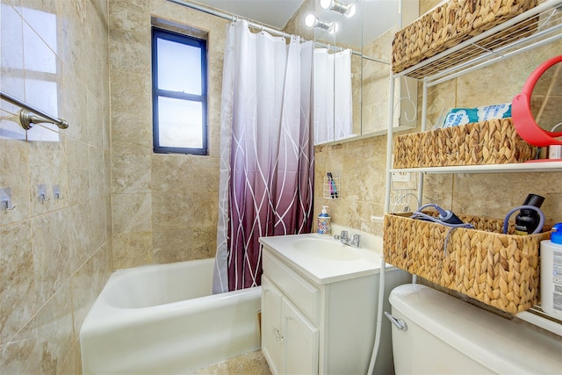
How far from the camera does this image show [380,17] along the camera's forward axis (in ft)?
3.67

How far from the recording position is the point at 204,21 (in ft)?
6.28

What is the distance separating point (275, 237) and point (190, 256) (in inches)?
39.8

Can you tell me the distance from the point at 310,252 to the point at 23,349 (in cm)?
112

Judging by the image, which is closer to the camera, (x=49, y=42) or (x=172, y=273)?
(x=49, y=42)

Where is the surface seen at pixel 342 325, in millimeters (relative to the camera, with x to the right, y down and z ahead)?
(228, 507, 863)

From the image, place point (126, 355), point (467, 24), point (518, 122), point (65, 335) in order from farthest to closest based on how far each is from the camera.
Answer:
point (126, 355) → point (65, 335) → point (467, 24) → point (518, 122)

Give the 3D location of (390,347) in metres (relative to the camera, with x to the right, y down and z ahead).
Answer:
(0.45, 0.65, 0.96)

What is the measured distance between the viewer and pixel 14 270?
62cm

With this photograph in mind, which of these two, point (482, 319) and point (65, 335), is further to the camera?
point (65, 335)

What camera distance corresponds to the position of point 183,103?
6.61 ft

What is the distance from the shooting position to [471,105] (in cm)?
80

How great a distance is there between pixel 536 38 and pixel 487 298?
0.71 meters

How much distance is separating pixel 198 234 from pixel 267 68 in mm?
1420

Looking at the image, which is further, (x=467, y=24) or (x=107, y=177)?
(x=107, y=177)

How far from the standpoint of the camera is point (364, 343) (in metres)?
0.91

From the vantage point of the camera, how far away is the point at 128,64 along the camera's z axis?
172cm

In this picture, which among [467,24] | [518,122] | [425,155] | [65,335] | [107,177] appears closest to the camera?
[518,122]

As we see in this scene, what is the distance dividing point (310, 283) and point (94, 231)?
1207 millimetres

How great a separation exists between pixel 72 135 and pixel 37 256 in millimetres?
559

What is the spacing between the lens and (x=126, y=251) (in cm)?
178

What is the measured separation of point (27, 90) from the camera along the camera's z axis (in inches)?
27.9

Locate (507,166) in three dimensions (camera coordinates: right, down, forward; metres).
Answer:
(0.52, -0.05, 0.53)
